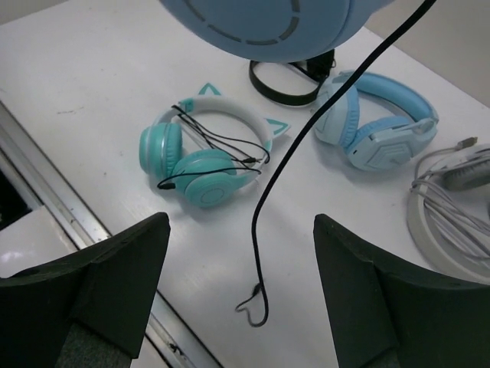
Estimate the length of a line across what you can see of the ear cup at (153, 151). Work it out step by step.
True size ≈ 5.5 cm
Edge pixels: (139, 151), (181, 151)
Size in pixels = 181 − 139 = 42 px
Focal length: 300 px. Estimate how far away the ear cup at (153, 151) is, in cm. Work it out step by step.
Distance from the camera = focal length × true size / size in pixels = 300 × 5.5 / 42 = 39.3 cm
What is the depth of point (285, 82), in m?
0.58
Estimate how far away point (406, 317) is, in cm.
6.0
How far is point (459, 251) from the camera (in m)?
0.45
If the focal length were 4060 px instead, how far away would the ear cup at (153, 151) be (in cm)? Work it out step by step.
Distance from the camera = focal length × true size / size in pixels = 4060 × 5.5 / 42 = 531.7 cm
